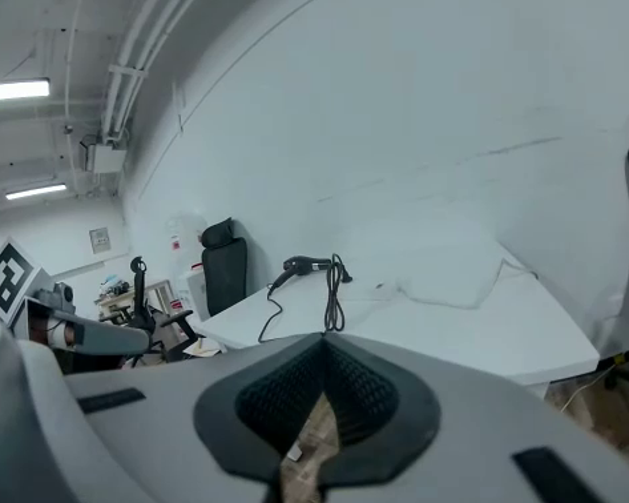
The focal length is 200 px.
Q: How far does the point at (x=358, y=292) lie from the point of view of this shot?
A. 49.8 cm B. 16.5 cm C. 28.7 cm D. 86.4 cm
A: A
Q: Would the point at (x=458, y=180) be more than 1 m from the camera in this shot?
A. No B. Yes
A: A
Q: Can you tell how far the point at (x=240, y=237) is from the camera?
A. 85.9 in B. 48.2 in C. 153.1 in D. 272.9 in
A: B
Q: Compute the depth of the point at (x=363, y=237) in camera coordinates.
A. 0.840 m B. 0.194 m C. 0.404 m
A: A
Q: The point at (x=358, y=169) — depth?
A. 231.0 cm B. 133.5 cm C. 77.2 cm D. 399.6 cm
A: C
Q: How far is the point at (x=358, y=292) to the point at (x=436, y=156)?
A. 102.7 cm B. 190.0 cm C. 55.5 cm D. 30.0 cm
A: C
